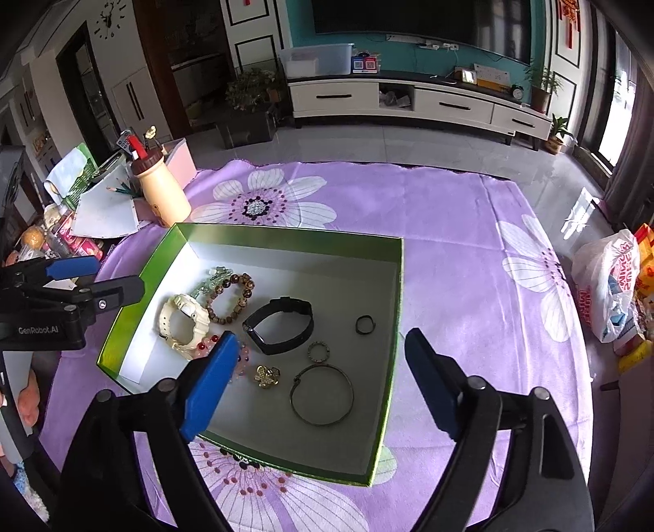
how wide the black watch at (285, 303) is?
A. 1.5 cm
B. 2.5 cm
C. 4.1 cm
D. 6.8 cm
D.
